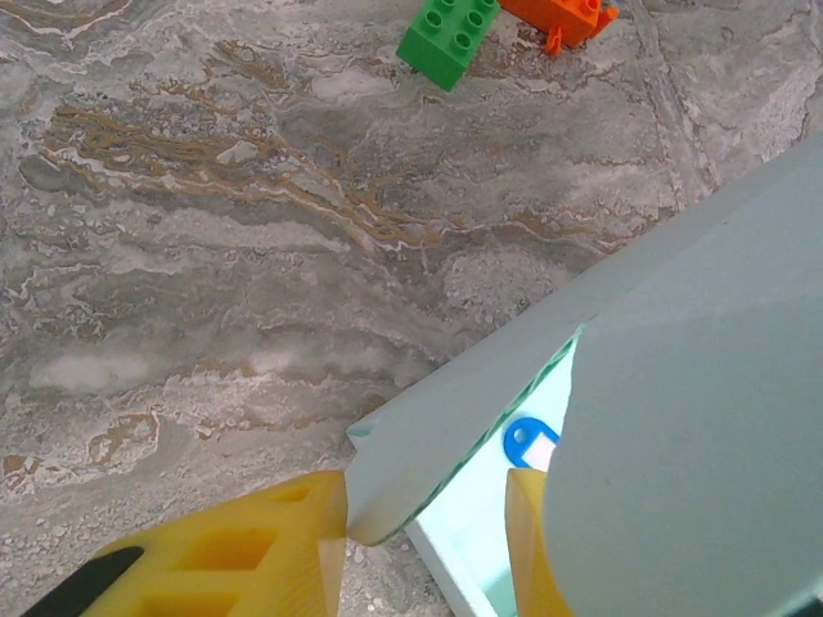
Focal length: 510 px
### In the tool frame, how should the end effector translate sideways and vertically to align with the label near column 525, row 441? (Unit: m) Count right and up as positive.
0.044, -0.073

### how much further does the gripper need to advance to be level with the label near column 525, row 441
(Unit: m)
0.103

